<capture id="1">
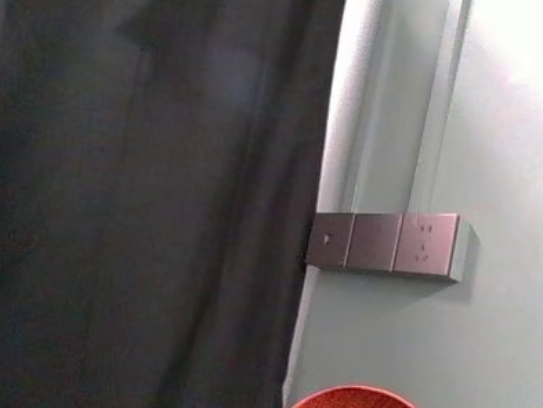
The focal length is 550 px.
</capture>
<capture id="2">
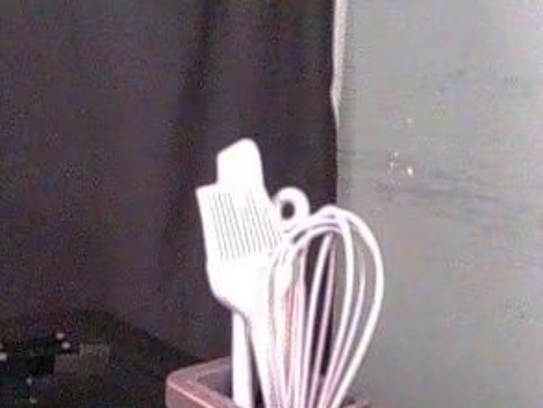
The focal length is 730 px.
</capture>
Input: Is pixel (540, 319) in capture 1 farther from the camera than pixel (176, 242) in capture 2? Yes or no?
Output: no
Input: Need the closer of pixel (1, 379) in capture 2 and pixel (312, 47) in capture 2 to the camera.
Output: pixel (1, 379) in capture 2
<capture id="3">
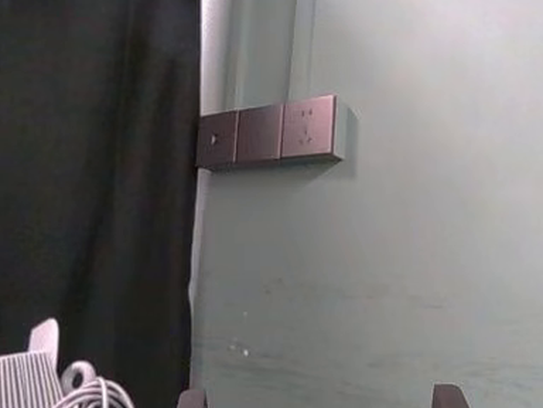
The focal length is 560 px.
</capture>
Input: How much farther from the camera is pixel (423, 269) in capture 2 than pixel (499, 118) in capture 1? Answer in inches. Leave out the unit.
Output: 5.9
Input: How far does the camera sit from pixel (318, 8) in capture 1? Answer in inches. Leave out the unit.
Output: 38.7
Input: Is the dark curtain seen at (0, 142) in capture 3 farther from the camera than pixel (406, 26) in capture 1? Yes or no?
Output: no
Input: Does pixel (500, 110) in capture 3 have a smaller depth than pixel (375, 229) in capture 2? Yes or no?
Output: yes
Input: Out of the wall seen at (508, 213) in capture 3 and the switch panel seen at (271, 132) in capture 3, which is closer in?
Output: wall
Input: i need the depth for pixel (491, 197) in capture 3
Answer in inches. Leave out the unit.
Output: 26.3
